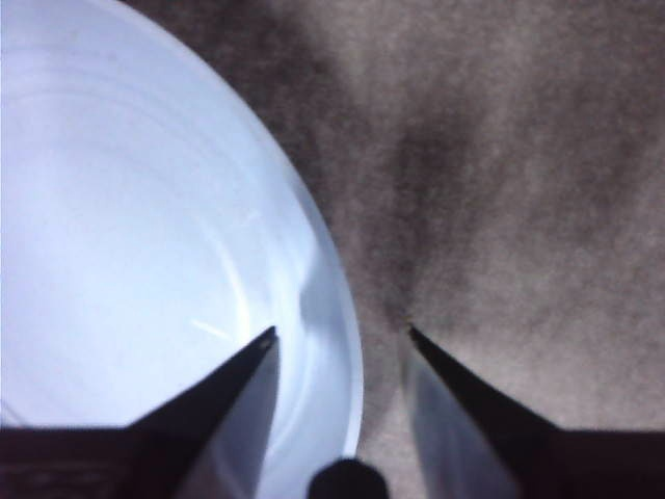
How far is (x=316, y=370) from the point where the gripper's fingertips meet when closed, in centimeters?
1.6

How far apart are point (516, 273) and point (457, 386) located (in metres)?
0.042

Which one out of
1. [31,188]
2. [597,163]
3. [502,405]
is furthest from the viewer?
[31,188]

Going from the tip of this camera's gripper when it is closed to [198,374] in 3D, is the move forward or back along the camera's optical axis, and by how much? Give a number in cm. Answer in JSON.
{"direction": "forward", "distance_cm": 2.9}

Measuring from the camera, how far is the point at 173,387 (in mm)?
156

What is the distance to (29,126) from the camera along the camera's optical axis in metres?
0.137

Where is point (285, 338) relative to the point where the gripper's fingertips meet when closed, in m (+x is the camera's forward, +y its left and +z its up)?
(0.016, 0.018, 0.003)

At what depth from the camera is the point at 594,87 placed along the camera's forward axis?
0.348ft

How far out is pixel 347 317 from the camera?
11.5cm

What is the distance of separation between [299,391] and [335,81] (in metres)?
0.089

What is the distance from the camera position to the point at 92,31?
0.380ft

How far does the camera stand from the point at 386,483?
61mm

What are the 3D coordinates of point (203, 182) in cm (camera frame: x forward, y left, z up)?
(13.0, 3.8, 1.8)

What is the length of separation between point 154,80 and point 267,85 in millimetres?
28

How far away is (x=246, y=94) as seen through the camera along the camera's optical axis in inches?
5.00

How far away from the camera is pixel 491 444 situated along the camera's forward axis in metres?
0.075

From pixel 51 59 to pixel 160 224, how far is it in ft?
0.168

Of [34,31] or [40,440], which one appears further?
[34,31]

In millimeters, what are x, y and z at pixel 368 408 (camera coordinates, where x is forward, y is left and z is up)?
(150, -9, -51)

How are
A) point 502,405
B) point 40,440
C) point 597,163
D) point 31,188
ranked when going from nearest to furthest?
1. point 40,440
2. point 502,405
3. point 597,163
4. point 31,188

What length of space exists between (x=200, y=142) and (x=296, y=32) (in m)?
0.038

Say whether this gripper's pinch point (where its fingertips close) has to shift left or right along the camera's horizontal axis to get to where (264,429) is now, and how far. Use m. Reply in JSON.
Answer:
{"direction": "left", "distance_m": 0.019}

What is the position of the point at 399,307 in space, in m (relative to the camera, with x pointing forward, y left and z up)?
(0.136, -0.017, -0.017)

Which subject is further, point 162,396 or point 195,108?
point 162,396

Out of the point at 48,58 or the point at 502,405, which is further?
the point at 48,58

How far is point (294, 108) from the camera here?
12.5 cm

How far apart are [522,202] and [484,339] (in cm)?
4.0
